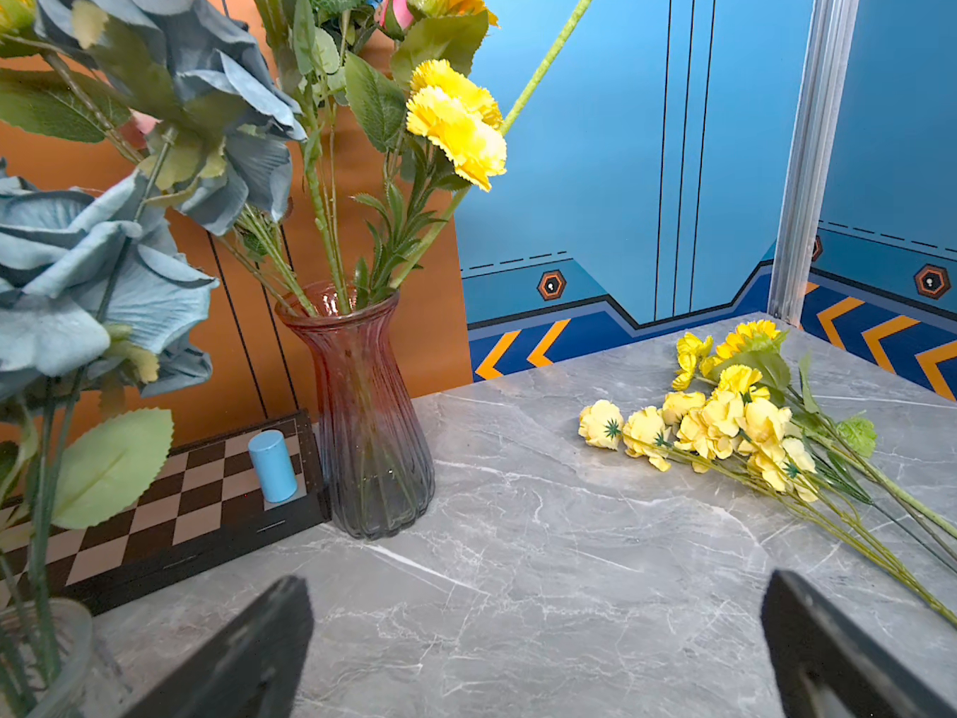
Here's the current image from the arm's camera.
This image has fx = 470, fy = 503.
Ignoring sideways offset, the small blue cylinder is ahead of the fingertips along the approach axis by 27.3cm.
